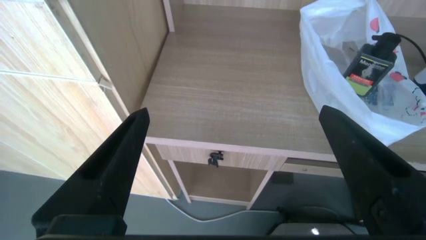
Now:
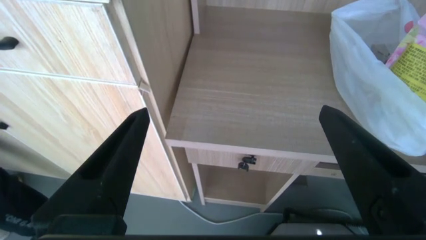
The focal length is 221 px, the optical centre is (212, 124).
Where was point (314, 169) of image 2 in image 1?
[284, 164]
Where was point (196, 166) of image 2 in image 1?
[173, 163]
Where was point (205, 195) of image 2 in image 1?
[190, 193]
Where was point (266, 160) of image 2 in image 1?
[236, 156]
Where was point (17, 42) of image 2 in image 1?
out of view
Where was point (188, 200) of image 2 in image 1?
[174, 198]
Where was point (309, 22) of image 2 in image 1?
[285, 19]
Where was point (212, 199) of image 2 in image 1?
[197, 197]
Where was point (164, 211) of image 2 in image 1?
[150, 209]
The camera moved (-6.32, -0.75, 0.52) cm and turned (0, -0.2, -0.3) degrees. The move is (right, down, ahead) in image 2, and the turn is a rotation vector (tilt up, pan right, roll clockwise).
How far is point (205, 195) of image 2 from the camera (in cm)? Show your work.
In image 1: (190, 193)
Lens distortion: small
With the camera's turn undone = (190, 193) rotated by (0, 0.2, 0.3) degrees = (190, 193)
Shift in x = 190 - 205 = -15 px
Pixels from centre = 190 - 212 = -22 px
Depth = (focal length * move right - pixels from centre * move ahead) / shift = (221 * (-6.32) - (-22) * 0.52) / (-15) = (-1396.72 - (-11.44)) / (-15) = -1385.28 / (-15) = 92.4 cm
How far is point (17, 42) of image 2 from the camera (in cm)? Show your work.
In image 1: out of view, so can't triangulate
Depth ≈ 29.3 cm
